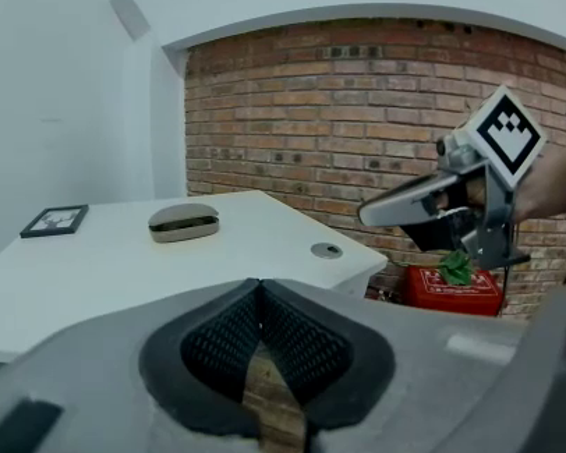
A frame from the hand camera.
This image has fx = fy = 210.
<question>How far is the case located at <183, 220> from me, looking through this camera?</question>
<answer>~44.2 centimetres</answer>
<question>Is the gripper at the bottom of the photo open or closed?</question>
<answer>The gripper is closed, with the tips of its jaws meeting.</answer>
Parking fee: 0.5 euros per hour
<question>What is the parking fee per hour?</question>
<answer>The parking fee is 0.5 euros per hour.</answer>
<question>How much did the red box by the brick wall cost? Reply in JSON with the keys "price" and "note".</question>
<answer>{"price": null, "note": "The photo doesn't show what the red box cost, so I can't tell."}</answer>
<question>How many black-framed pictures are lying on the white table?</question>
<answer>There is one black-framed picture on the white table.</answer>
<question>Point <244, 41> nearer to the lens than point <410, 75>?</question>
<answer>No</answer>
